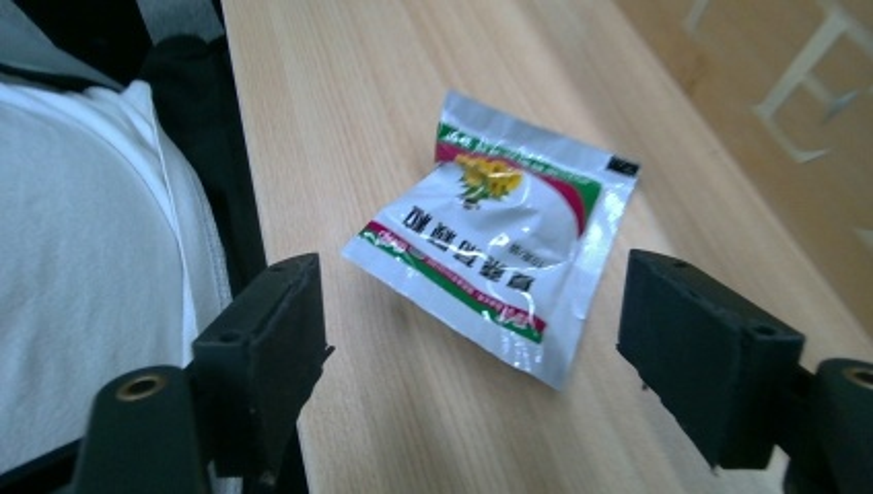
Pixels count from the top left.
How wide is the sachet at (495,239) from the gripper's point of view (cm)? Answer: 6.6 cm
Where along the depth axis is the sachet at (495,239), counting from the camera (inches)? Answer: 5.4 in
